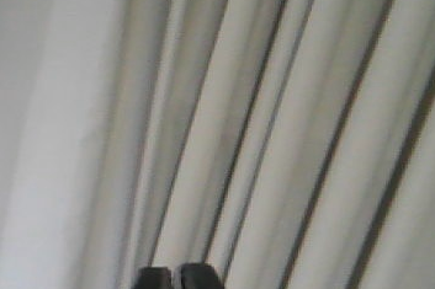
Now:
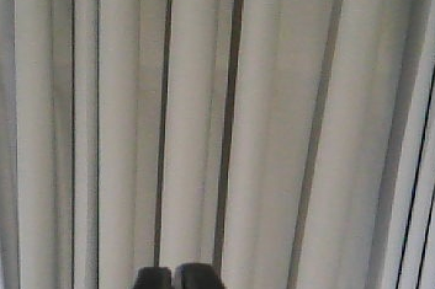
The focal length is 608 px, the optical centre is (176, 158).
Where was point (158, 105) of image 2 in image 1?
[315, 179]
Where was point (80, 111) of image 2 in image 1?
[241, 167]
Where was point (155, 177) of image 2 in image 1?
[292, 246]
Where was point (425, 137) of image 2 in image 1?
out of view
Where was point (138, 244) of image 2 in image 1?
out of view
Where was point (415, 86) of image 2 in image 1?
out of view
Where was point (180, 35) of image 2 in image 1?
[357, 122]
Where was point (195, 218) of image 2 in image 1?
out of view
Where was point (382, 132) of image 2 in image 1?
out of view
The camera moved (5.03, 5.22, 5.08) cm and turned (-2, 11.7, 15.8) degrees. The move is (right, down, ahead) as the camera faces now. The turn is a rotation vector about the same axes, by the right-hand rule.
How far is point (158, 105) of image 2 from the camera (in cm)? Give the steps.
Same point in image 1: (315, 179)
Lens distortion: small
Corrected for the turn = (315, 179) rotated by (2, -11.7, -15.8) degrees = (188, 137)
Disparity in y = 137 − 105 = 32 px
Pixels from centre = 137 − 158 = -21 px
Depth = (focal length × move down − pixels from centre × move ahead) / disparity = (608 × 5.22 − (-21) × 5.08) / 32 = (3173.76 − (-106.68)) / 32 = 3280.44 / 32 = 102.5 cm
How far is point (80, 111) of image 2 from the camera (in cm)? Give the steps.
Same point in image 1: (241, 167)
Lens distortion: small
Corrected for the turn = (241, 167) rotated by (2, -11.7, -15.8) degrees = (115, 145)
Disparity in x = 115 − 80 = 35 px
Pixels from centre = 115 − 176 = -61 px
Depth = (focal length × move right − pixels from centre × move ahead) / disparity = (608 × 5.03 − (-61) × 5.08) / 35 = (3058.24 − (-309.88)) / 35 = 3368.12 / 35 = 96.2 cm
